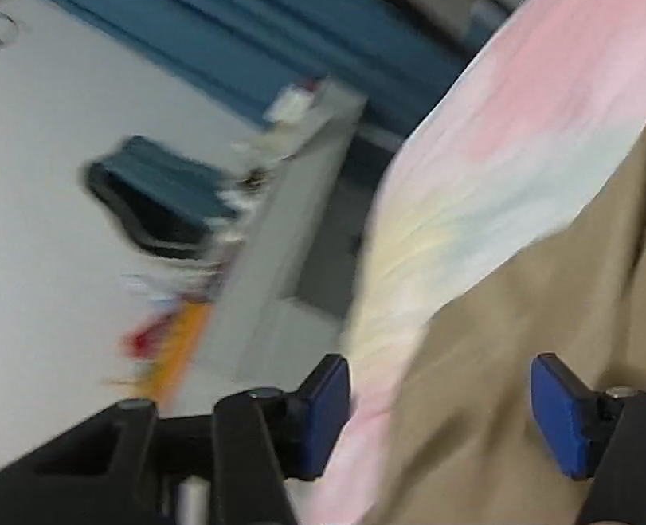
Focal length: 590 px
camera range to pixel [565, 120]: 393 mm
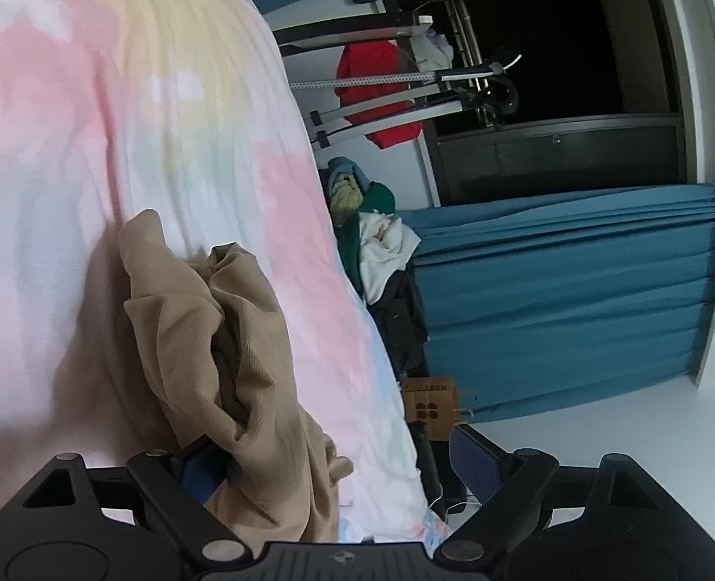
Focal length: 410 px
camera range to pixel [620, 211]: 1622 mm
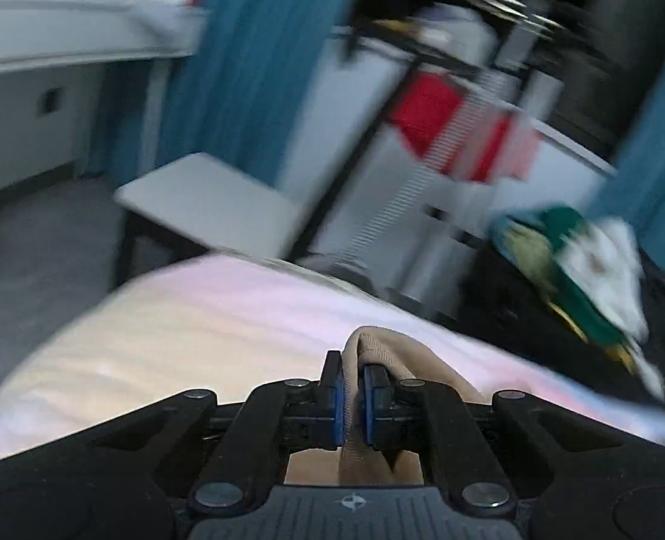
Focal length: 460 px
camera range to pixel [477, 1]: 1621 mm
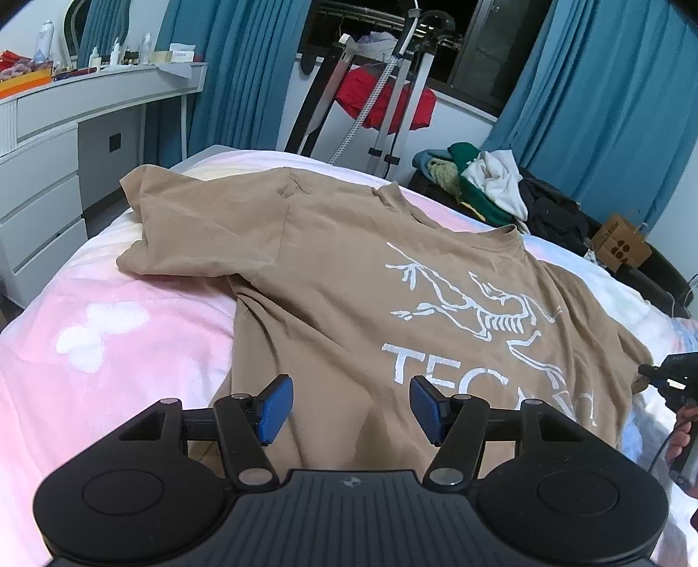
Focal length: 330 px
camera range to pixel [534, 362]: 289 mm
